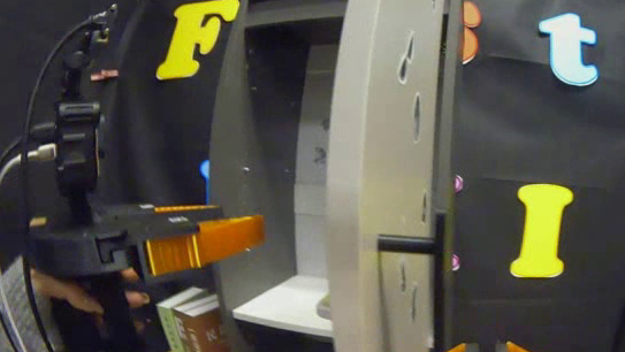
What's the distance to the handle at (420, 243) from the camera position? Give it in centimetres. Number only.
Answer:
14
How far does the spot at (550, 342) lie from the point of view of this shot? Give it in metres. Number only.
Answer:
0.81
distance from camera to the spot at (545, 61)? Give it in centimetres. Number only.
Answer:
82
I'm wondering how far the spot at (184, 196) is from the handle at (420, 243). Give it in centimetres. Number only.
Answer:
99
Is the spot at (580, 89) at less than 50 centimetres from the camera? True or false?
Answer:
False
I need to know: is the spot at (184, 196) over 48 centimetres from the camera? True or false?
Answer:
True
